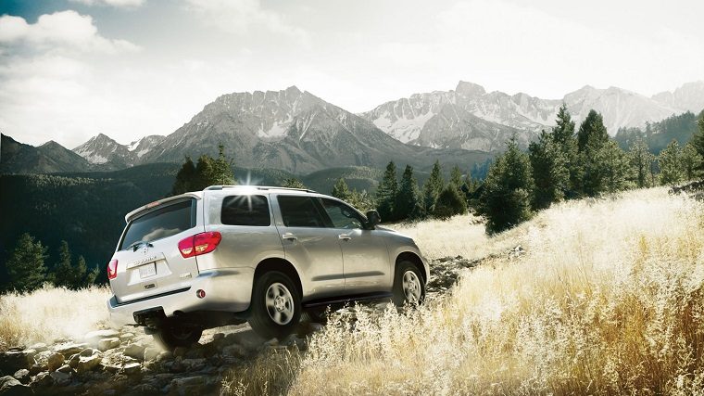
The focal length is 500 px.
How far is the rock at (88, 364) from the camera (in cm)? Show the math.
Endpoints: (77, 365), (102, 359)
Physical size ≈ 35.2 cm
Apparent size = √((102 − 77)² + (365 − 359)²) = 26 px
Depth = focal length × physical size ÷ apparent size = 500 × 35.2 ÷ 26 = 676.9 cm
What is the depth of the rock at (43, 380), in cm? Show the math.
Endpoints: (30, 384), (54, 381)
Physical size ≈ 31.8 cm
Apparent size = √((54 − 30)² + (384 − 381)²) = 24 px
Depth = focal length × physical size ÷ apparent size = 500 × 31.8 ÷ 24 = 662.5 cm
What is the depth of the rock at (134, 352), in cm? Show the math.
Endpoints: (124, 348), (144, 352)
Physical size ≈ 30.8 cm
Apparent size = √((144 − 124)² + (352 − 348)²) = 20 px
Depth = focal length × physical size ÷ apparent size = 500 × 30.8 ÷ 20 = 770.0 cm
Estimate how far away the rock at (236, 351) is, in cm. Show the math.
Endpoints: (222, 350), (246, 352)
Physical size ≈ 32.9 cm
Apparent size = √((246 − 222)² + (352 − 350)²) = 24 px
Depth = focal length × physical size ÷ apparent size = 500 × 32.9 ÷ 24 = 685.4 cm
